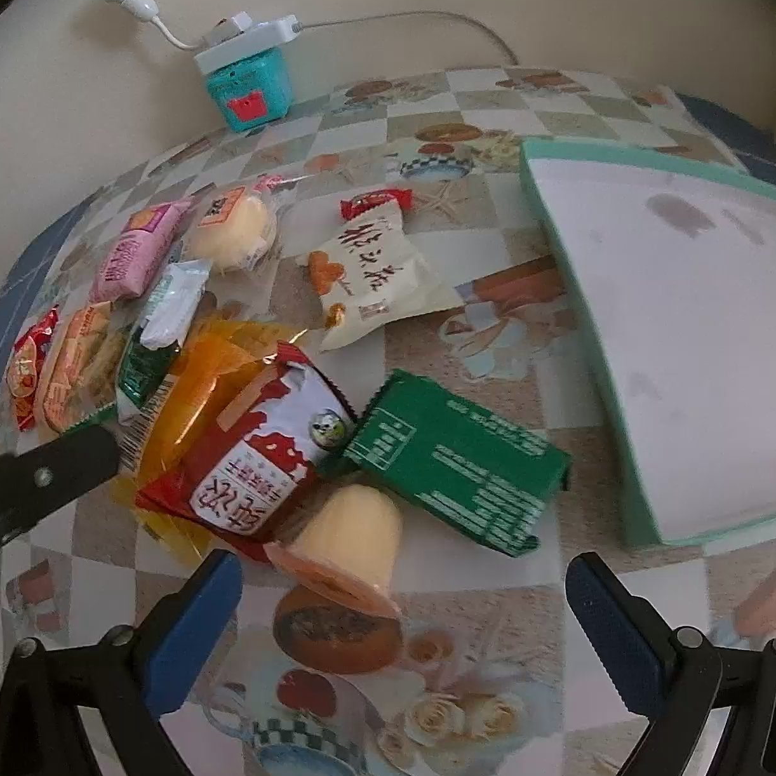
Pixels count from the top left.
Prompt: If the dark green pack at (464,467) got shoved away from the red-and-white pack at (261,461), would it move to the right from the camera's view? Return JSON.
Response: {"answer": "yes"}

Prompt: Which way should a virtual pan shift the view, left or right, so that the red-and-white pack at (261,461) drifts toward the centre? Return JSON.
Response: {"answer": "left"}

Prompt: In a NumPy image array indexed as img[row, col] with row 0 at the top, is the row index of the white sachet at (375,270) larger than that of the yellow pudding cup? Return JSON.
Response: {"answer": "no"}

